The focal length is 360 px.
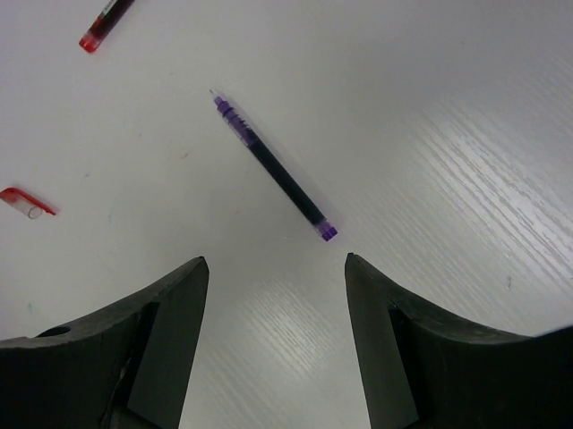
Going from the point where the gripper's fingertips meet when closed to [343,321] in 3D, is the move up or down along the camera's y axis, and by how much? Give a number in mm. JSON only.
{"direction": "down", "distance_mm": 47}

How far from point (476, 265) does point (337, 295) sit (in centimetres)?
8.3

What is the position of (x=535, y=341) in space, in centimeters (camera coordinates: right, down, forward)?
(2.8, 1.4, 3.9)

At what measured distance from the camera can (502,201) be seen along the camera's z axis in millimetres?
199

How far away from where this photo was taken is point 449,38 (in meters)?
0.199

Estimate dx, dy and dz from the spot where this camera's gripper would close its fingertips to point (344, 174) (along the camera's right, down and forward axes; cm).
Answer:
(3.9, -4.5, 6.8)

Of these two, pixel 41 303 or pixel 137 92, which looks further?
pixel 41 303

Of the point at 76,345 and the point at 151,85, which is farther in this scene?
the point at 151,85

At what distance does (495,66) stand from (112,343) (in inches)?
8.82

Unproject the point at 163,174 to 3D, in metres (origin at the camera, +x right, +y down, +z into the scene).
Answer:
(-0.086, -0.029, 0.244)

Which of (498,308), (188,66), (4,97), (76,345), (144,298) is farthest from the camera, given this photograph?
(4,97)

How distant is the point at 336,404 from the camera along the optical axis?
0.228 m

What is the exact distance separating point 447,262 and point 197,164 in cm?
16.9

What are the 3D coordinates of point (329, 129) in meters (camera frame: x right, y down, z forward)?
(0.025, -0.054, 0.217)

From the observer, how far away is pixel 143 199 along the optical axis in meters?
0.248

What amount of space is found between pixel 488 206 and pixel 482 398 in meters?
0.177

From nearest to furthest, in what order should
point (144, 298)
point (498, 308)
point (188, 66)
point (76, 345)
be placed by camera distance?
point (76, 345), point (144, 298), point (498, 308), point (188, 66)

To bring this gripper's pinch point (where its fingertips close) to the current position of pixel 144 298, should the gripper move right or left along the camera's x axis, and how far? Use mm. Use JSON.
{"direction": "left", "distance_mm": 35}

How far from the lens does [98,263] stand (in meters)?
0.261

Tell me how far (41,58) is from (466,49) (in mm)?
291

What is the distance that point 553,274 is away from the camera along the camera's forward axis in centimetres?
19.6

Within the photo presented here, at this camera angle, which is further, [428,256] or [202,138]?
[202,138]

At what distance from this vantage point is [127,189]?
0.251m

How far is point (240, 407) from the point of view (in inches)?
9.58

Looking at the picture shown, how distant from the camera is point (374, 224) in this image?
0.215m

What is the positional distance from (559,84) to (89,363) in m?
0.242

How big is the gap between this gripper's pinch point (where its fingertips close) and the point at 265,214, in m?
0.083
